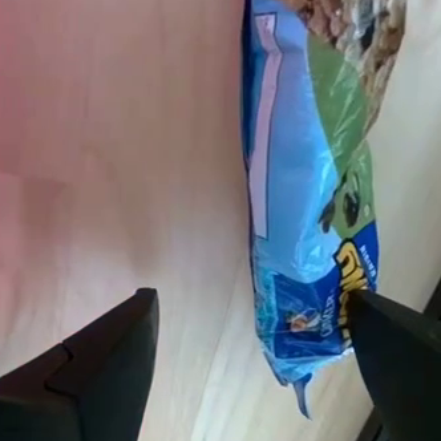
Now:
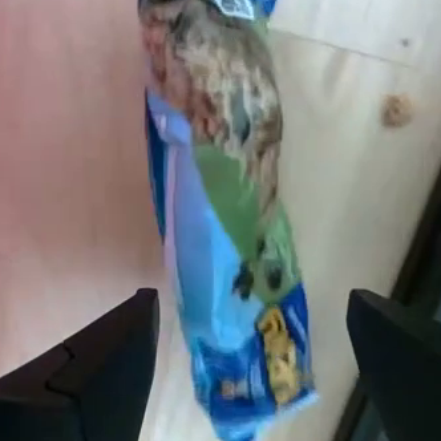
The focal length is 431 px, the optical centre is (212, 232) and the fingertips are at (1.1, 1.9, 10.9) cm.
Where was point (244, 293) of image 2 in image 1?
[326, 225]
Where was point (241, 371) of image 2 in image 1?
[315, 304]
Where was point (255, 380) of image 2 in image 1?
[328, 314]
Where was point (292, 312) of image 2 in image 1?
[364, 251]
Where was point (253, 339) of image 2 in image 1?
[331, 271]
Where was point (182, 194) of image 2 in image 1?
[283, 109]
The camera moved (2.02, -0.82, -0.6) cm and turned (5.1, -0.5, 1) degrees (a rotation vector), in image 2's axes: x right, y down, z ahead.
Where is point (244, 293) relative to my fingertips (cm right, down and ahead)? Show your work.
Match in image 1: (326, 225)
Lens distortion: small
Without the rotation = (326, 225) rotated by (-5.1, 0.5, -1) degrees = (331, 261)
Parallax in x = 331 − 244 = 87 px
Pixels from centre = 331 − 212 = 119 px
Depth = (focal length × move right − pixels from centre × move ahead) / parallax = (431 × 2.02 − 119 × (-0.6)) / 87 = (870.62 − (-71.4)) / 87 = 942.02 / 87 = 10.8 cm
Right of the camera = (x − centre x) × depth / focal length = (244 − 212) × 10.8 / 431 = 0.8 cm
Down from the camera = (y − centre y) × depth / focal length = (293 − 232) × 10.8 / 431 = 1.5 cm
From the fingertips = (right, down, depth) − fingertips = (0.8, 1.5, 10.8) − (1.1, 1.9, 10.9) = (-0.3, -0.4, -0.1) cm
Would closing now pinch that exact spot? yes
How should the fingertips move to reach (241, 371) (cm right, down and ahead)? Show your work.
Match in image 1: (315, 304)
Lens distortion: small
Without the rotation = (315, 304) rotated by (-5.1, 0.5, -1) degrees = (323, 342)
Parallax in x = 323 − 241 = 82 px
Pixels from centre = 323 − 212 = 111 px
Depth = (focal length × move right − pixels from centre × move ahead) / parallax = (431 × 2.02 − 111 × (-0.6)) / 82 = (870.62 − (-66.6)) / 82 = 937.22 / 82 = 11.4 cm
Right of the camera = (x − centre x) × depth / focal length = (241 − 212) × 11.4 / 431 = 0.8 cm
Down from the camera = (y − centre y) × depth / focal length = (371 − 232) × 11.4 / 431 = 3.7 cm
From the fingertips = (right, down, depth) − fingertips = (0.8, 3.7, 11.4) − (1.1, 1.9, 10.9) = (-0.3, 1.8, 0.5) cm
Would closing now pinch that exact spot? no
